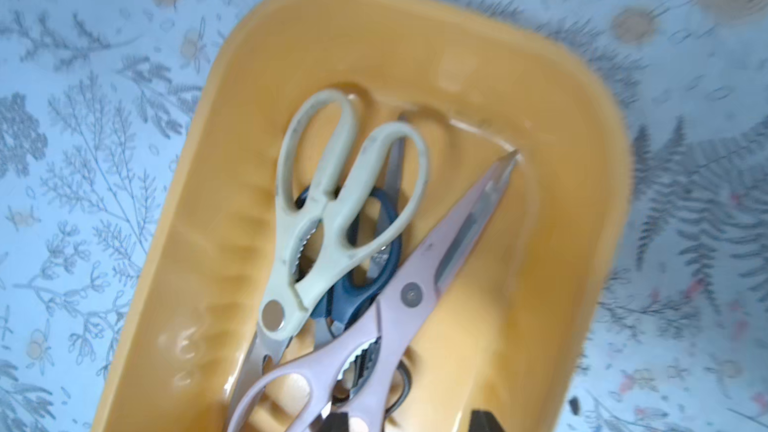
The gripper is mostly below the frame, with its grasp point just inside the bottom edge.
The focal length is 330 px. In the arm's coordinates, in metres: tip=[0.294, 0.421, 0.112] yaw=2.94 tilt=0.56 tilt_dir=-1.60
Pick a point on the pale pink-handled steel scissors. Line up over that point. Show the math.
Pale pink-handled steel scissors: at (400, 313)
Going straight down, the gripper lands at: (427, 355)
Gap right in the picture ≈ -0.013 m
Gap up in the picture ≈ 0.022 m
Picture right, in the arm's axes = (cos(yaw), sin(yaw)) = (cos(2.94), sin(2.94)) = (-0.980, 0.200)
Picture up, in the arm's axes = (-sin(yaw), cos(yaw)) = (-0.200, -0.980)
Move = gap right * picture right + gap up * picture up = -0.013 * (-0.980, 0.200) + 0.022 * (-0.200, -0.980) = (0.008, -0.024) m
Goal = tip + move = (0.294, 0.421) + (0.008, -0.024) = (0.302, 0.397) m
Length of the move = sqrt(0.008^2 + (-0.024)^2) = 0.025 m
Lined up already (within 0.02 m)? 0.025 >= 0.02, so no
